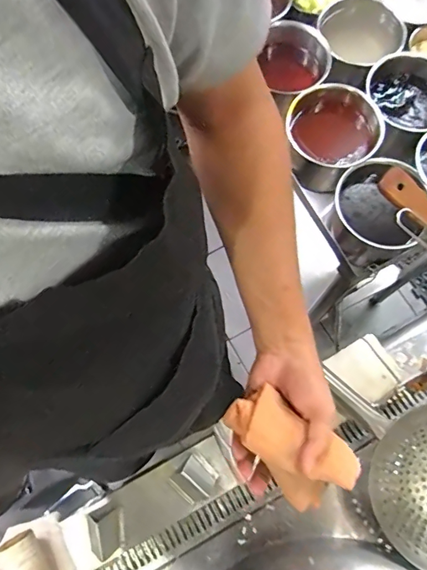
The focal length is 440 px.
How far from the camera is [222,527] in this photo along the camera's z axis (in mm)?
686

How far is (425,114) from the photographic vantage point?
2.575 feet

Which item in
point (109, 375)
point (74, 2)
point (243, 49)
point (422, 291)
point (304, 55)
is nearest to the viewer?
point (74, 2)

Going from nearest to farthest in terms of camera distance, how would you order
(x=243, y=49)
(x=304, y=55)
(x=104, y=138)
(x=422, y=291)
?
1. (x=104, y=138)
2. (x=243, y=49)
3. (x=304, y=55)
4. (x=422, y=291)

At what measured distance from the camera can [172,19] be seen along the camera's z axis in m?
0.227

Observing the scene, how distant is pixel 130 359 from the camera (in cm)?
35.4

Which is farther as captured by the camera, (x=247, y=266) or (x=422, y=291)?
(x=422, y=291)

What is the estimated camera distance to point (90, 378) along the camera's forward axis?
1.141ft

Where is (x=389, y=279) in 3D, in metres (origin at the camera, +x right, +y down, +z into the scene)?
(0.498, -0.015, 1.263)

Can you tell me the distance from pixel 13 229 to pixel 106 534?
571 millimetres

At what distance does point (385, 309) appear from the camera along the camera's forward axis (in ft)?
4.738

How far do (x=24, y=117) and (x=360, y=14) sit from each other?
888 mm

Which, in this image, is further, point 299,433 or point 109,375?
point 299,433

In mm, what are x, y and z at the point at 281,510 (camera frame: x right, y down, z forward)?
(107, 354, 694)

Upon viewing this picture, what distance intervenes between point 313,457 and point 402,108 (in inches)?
25.26

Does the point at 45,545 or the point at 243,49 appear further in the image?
the point at 45,545

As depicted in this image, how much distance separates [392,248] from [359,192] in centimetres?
14.1

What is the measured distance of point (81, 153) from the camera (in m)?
0.194

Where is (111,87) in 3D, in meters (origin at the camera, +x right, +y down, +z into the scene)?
(-0.045, -0.087, 0.197)

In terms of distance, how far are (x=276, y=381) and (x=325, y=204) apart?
0.449 meters

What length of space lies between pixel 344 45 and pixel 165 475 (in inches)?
34.08

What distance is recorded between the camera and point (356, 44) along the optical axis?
0.878 meters

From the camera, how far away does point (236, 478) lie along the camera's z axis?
0.649 metres
